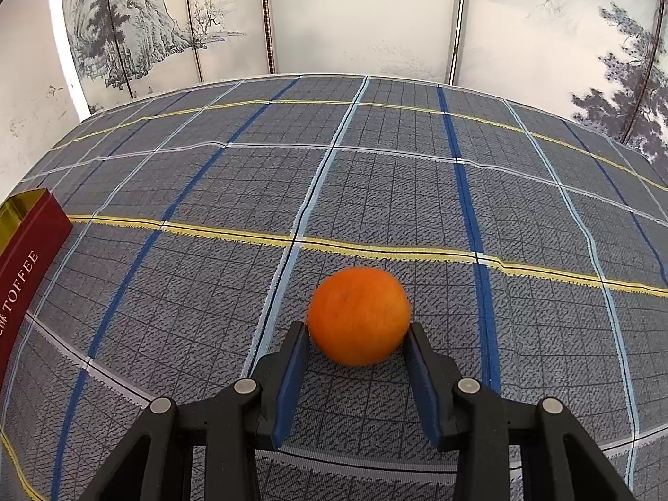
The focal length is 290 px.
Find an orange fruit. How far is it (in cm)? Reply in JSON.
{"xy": [358, 314], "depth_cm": 10.0}
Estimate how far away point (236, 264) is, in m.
0.154
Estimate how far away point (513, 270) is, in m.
0.151
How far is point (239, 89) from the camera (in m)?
0.362
